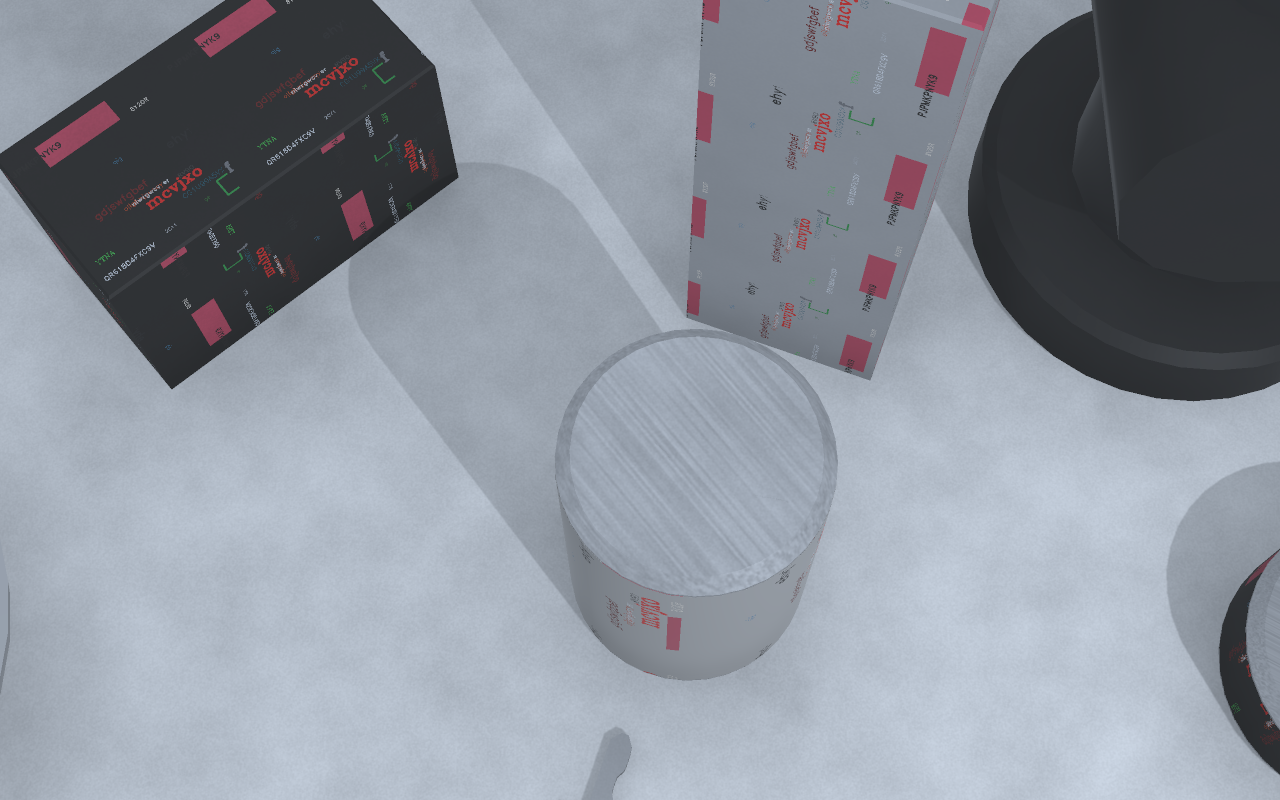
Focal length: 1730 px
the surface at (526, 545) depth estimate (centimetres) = 55.4
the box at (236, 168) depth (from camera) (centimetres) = 52.1
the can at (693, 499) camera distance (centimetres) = 44.4
